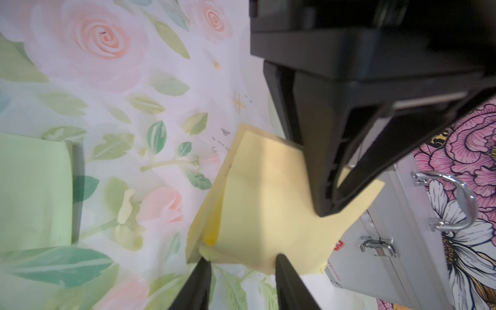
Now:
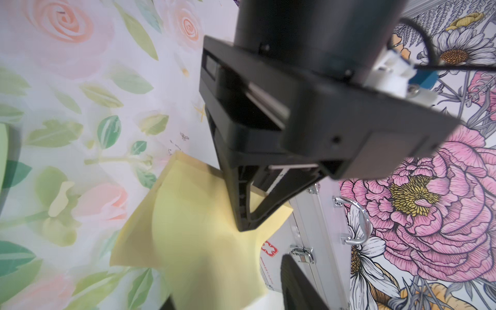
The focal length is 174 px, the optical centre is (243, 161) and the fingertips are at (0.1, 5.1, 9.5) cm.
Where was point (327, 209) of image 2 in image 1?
[408, 188]
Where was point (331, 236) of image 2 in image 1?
[419, 222]
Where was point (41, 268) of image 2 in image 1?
[118, 272]
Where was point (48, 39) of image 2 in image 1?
[95, 60]
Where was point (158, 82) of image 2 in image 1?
[193, 80]
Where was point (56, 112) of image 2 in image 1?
[111, 125]
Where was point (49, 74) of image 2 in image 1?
[101, 92]
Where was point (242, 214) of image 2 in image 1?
[327, 194]
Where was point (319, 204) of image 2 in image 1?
[400, 182]
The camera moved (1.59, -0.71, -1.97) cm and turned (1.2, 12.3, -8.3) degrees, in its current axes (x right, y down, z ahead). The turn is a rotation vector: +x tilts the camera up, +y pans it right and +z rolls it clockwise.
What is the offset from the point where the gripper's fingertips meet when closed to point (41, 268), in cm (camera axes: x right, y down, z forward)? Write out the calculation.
Match in image 1: (118, 272)
Lens distortion: small, but non-square pixels can throw off triangulation
Estimated depth: about 13.9 cm
Right of the camera: about -16.3 cm
Down from the camera: about 8.0 cm
Offset = (right, down, depth) - fingertips = (-16.3, 8.0, 13.9) - (0.1, 5.1, 9.5) = (-16.4, 2.9, 4.4) cm
Is that point where the fingertips would close? no
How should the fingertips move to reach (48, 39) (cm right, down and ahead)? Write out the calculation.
Match in image 1: (95, 60)
Lens distortion: small
Without the rotation = (95, 60) rotated by (-1.2, -12.3, 8.3) degrees = (40, 14)
Shift in y = 14 - 39 = -25 px
Pixels from centre = 14 - 161 = -147 px
Depth = (focal length * move down - pixels from centre * move ahead) / shift = (174 * (-0.71) - (-147) * (-1.97)) / (-25) = (-123.54 - 289.59) / (-25) = -413.13 / (-25) = 16.5 cm
Right of the camera: about -18.6 cm
Down from the camera: about -10.8 cm
Offset = (right, down, depth) - fingertips = (-18.6, -10.8, 16.5) - (0.1, 5.1, 9.5) = (-18.7, -15.9, 7.0) cm
Is that point where the fingertips would close? no
